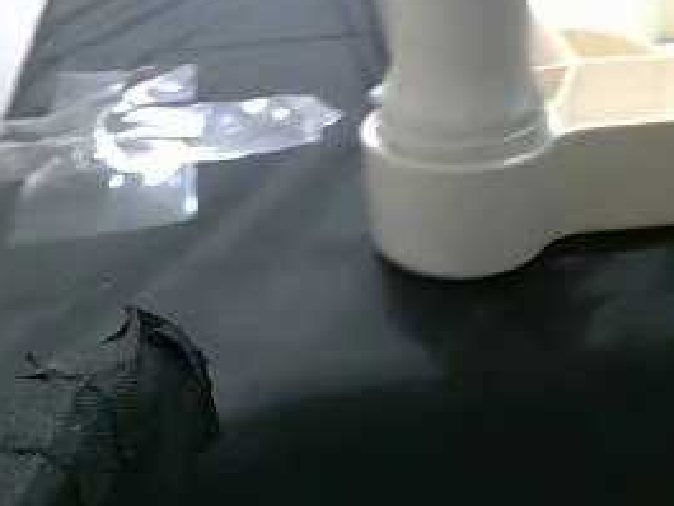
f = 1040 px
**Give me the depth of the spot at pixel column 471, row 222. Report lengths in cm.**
Measured from the camera, the spot at pixel column 471, row 222 is 30.3 cm away.

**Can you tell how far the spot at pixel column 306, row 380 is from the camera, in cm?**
In camera coordinates, the spot at pixel column 306, row 380 has a depth of 27.8 cm.

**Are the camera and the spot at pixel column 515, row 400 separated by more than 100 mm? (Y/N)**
Y

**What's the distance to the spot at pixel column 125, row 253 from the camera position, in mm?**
Seen from the camera, the spot at pixel column 125, row 253 lies at a depth of 346 mm.

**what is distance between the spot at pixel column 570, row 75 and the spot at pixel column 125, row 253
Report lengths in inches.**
Between the spot at pixel column 570, row 75 and the spot at pixel column 125, row 253, the distance is 6.1 in.

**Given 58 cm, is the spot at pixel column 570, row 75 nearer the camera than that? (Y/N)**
Y

